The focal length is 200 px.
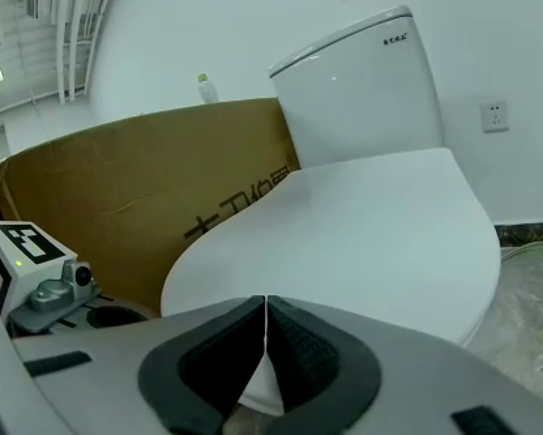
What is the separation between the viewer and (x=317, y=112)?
1.363 feet

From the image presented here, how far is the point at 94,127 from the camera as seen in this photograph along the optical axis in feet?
0.647

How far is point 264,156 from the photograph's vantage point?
0.468m

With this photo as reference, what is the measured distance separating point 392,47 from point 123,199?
20.86 inches

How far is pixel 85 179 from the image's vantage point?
0.198 metres

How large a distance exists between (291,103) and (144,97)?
153.0 cm

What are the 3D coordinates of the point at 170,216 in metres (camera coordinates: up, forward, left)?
(0.000, 0.299, 0.164)

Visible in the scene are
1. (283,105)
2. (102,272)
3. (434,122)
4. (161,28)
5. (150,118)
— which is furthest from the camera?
(161,28)

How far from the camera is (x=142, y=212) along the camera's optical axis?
0.265m

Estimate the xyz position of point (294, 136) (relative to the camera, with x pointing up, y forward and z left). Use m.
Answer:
(0.211, 0.486, -0.061)

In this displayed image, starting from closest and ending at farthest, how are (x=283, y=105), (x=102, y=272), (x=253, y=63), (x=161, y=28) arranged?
(x=102, y=272) < (x=283, y=105) < (x=253, y=63) < (x=161, y=28)

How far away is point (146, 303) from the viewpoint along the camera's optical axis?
0.265m

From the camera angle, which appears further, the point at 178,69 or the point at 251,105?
the point at 178,69

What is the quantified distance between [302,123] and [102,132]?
1.368ft

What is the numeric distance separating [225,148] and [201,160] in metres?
0.063

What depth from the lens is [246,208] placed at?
0.421 m

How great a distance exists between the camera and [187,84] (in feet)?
3.059

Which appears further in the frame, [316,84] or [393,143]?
[316,84]

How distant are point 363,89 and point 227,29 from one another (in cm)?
74.4

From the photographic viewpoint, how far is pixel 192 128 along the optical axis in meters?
0.319

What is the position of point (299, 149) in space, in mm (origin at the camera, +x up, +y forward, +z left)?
(178, 497, -75)

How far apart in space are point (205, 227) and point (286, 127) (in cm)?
38.1

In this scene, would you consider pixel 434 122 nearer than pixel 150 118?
No
